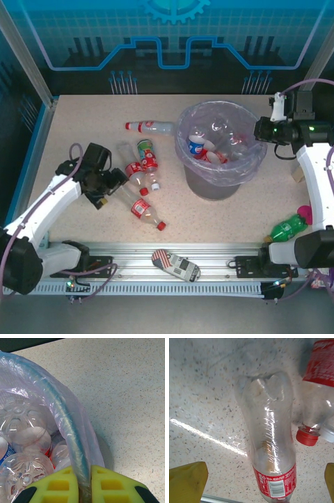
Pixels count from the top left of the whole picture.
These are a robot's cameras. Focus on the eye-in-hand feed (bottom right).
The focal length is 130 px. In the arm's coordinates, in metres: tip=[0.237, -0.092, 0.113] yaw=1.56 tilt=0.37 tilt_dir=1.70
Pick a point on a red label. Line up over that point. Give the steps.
Red label: at (288, 483)
Where the gripper would land: (239, 417)
Offset right in the image ≈ 0.047 m
Offset up in the image ≈ -0.078 m
Image right, in the arm's axes = (cos(yaw), sin(yaw)) = (cos(1.56), sin(1.56)) = (0.011, 1.000)
Image up, in the arm's axes = (-sin(yaw), cos(yaw)) = (-1.000, 0.011)
Move = offset right * image right + offset up * image up = 0.047 * (0.011, 1.000) + (-0.078) * (-1.000, 0.011) = (0.079, 0.046) m
Target = tip + move = (0.237, -0.092) + (0.079, 0.046) = (0.316, -0.046) m
Distance to move = sqrt(0.079^2 + 0.046^2) = 0.091 m
Lined up before moving (within 0.02 m)? 0.091 >= 0.02, so no
